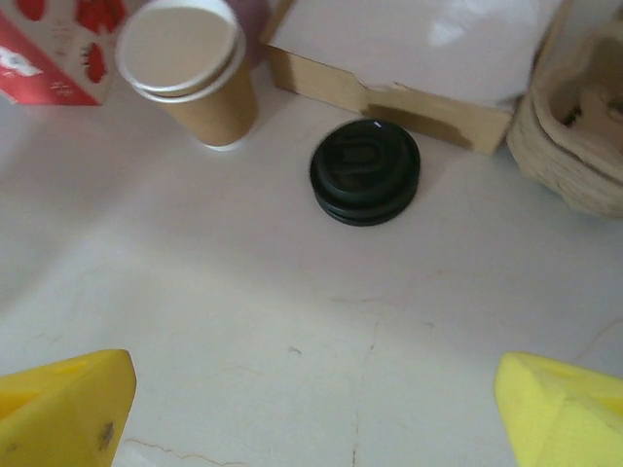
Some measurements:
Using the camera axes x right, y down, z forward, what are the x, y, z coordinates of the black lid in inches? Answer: (1.6, -1.9, 11.4)
